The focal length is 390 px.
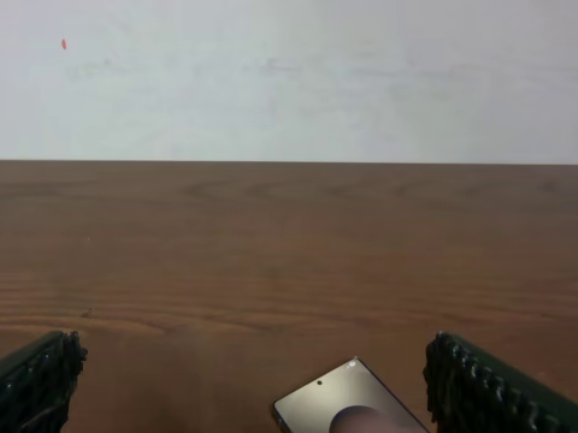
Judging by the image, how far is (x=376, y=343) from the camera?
0.32 meters

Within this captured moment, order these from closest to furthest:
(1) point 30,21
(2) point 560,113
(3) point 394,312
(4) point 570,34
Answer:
(3) point 394,312, (1) point 30,21, (4) point 570,34, (2) point 560,113

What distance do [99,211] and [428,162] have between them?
51.6 cm

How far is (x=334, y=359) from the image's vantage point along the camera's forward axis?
0.995 ft

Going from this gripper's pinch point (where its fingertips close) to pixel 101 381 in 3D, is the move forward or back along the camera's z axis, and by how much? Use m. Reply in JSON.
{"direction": "forward", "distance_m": 0.168}

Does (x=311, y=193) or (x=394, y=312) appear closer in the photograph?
(x=394, y=312)

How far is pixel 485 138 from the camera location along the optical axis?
2.195 feet

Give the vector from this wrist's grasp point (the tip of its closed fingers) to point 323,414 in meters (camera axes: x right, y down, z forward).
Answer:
(0.031, 0.093, 0.158)

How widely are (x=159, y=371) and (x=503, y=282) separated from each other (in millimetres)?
338

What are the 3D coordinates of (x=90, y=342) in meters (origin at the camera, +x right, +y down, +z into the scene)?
(-0.154, 0.098, 0.290)

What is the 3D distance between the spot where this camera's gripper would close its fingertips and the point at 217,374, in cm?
20.6

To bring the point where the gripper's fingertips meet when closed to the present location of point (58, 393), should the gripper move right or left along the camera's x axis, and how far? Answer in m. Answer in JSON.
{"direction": "left", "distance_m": 0.046}

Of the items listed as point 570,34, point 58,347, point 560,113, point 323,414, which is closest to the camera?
point 58,347

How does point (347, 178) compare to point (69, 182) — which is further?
point (347, 178)

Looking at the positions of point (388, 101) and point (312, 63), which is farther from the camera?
point (388, 101)

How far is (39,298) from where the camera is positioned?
1.056 ft

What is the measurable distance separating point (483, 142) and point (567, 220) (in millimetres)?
191

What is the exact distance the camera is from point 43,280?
1.119 feet

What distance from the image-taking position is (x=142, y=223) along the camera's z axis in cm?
43.7

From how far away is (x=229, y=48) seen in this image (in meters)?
0.53

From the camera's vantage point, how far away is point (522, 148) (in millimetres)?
690

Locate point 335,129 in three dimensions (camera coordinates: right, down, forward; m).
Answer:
(0.070, -0.135, 0.615)

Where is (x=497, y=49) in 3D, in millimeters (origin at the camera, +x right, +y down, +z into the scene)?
(302, -243, 594)

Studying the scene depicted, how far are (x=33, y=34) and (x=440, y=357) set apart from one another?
1.951 ft

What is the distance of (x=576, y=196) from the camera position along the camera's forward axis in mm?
605

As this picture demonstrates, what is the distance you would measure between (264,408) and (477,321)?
0.21 metres

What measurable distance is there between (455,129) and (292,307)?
1.504 ft
